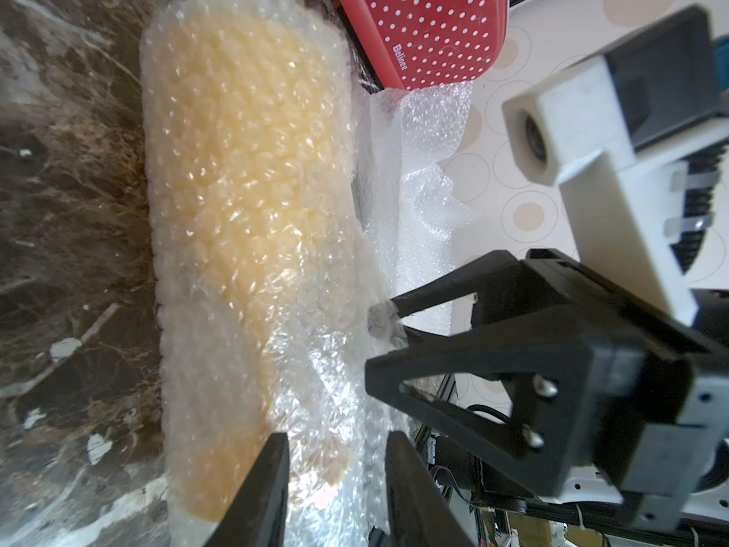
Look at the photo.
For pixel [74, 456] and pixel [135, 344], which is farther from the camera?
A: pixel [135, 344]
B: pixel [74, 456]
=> A
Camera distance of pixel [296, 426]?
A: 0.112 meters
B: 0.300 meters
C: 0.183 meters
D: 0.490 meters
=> A
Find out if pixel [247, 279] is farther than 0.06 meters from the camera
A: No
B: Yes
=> B
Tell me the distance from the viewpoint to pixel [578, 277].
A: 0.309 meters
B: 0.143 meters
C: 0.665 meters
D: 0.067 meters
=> B
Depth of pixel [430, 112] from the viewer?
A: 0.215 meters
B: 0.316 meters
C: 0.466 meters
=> B
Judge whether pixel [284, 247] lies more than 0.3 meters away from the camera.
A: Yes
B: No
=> B
